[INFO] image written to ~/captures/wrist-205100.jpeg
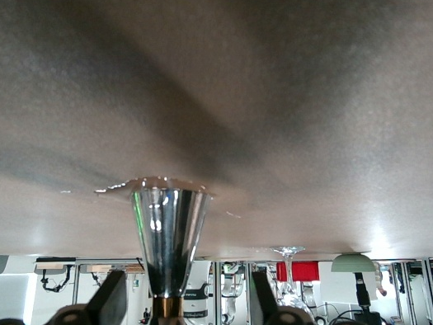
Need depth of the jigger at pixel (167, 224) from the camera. 140 mm.
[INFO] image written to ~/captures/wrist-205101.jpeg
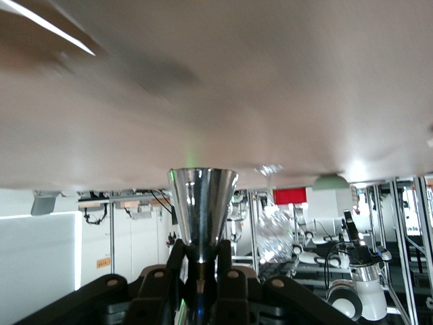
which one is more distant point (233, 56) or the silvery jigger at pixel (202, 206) The silvery jigger at pixel (202, 206).
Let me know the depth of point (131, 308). 88 mm.
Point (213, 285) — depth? 134 mm.
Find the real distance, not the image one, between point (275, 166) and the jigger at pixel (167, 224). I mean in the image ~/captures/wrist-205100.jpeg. 56 mm.
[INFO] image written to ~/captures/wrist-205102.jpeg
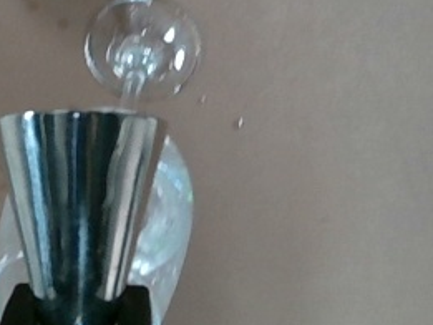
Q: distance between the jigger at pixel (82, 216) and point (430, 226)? 366 mm.
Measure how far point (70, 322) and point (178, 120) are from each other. 280 mm.
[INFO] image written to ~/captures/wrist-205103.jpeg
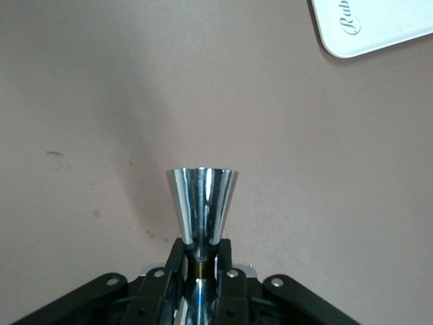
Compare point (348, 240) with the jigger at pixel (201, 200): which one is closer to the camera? The jigger at pixel (201, 200).
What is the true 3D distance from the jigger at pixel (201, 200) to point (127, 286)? 50 mm.
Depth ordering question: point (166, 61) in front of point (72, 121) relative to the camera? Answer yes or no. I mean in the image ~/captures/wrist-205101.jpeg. Yes.
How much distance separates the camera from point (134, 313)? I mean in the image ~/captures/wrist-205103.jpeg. 86 mm.
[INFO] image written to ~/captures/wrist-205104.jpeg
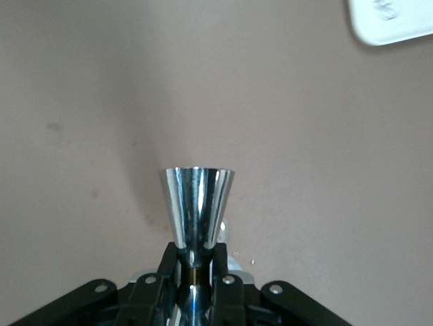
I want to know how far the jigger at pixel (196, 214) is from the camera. 131 mm.
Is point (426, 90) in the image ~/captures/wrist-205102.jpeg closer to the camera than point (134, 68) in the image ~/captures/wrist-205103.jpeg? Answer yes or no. No.
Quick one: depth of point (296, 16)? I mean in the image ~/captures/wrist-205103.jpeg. 348 mm.
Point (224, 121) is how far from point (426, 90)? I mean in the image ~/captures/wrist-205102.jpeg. 118 mm.
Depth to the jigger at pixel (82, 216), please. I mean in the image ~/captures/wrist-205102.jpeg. 130 mm.
